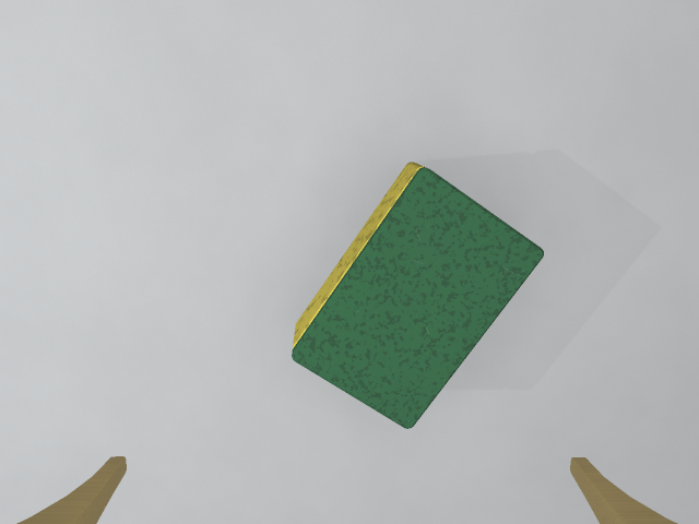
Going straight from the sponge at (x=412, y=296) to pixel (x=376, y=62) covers 0.095 metres.
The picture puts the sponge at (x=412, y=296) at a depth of 0.220 metres.
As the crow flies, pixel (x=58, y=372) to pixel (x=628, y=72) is 0.276 metres.
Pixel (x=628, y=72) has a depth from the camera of 0.240 metres.
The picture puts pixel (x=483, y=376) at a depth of 0.269 metres.
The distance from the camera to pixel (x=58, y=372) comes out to 0.258 metres.
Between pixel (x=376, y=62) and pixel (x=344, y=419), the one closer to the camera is pixel (x=376, y=62).
